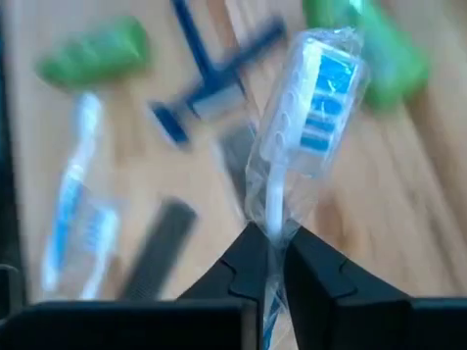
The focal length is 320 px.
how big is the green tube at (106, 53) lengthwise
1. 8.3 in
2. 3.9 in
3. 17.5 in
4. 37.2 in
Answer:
2
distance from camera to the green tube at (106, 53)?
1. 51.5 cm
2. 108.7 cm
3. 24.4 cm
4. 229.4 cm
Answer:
3
